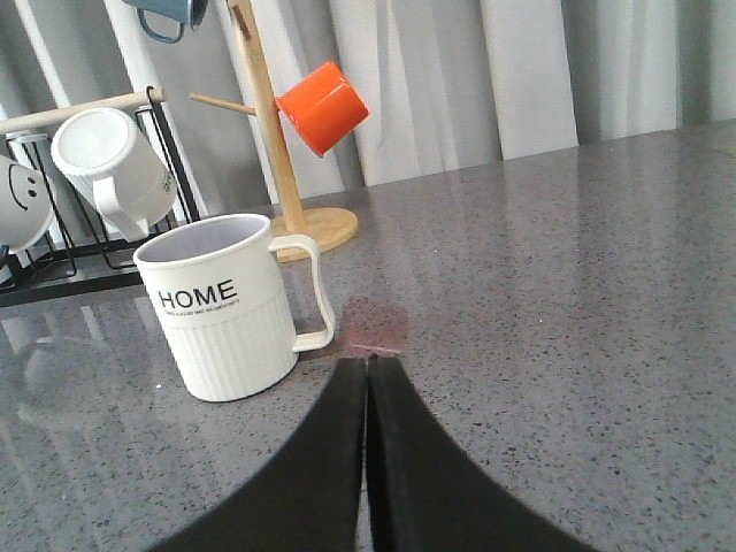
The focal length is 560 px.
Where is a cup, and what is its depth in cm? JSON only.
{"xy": [211, 275], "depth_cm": 31.4}
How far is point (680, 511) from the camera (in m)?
0.222
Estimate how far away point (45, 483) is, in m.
0.313
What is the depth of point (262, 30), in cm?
68.5
